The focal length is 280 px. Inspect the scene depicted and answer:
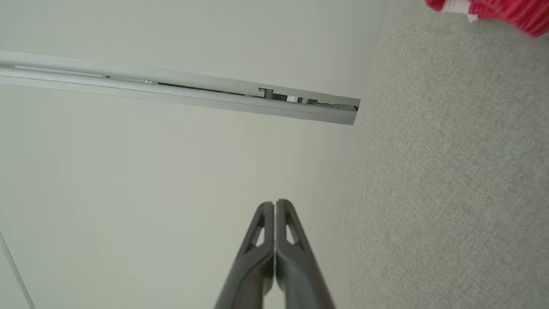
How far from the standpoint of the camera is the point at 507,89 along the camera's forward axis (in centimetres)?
14.8

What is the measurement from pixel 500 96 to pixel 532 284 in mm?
96

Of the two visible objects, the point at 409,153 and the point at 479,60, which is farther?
the point at 409,153

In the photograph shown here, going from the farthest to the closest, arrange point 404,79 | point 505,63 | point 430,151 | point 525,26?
point 404,79, point 430,151, point 505,63, point 525,26

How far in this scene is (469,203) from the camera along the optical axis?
163 mm

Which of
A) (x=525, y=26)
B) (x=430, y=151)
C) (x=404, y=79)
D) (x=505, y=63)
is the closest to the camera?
(x=525, y=26)

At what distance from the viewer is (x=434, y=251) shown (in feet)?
0.615

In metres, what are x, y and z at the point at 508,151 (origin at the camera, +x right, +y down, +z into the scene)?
(0.122, -0.001, 0.143)

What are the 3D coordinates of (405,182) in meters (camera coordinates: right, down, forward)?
(0.109, 0.023, 0.232)

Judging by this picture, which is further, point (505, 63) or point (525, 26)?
point (505, 63)

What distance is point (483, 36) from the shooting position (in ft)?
0.552

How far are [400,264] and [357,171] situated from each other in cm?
13.7

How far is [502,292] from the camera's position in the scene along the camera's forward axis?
0.136 meters

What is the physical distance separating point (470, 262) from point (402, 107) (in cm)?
14.3

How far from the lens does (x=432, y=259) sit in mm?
188

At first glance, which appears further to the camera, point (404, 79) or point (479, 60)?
point (404, 79)

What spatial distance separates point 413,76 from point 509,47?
0.094 m

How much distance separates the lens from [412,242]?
0.211 metres

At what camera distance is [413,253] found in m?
0.209

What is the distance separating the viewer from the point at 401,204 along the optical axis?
233 millimetres

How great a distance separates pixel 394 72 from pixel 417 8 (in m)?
0.059

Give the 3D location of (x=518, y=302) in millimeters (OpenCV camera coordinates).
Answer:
(116, 70, 127)
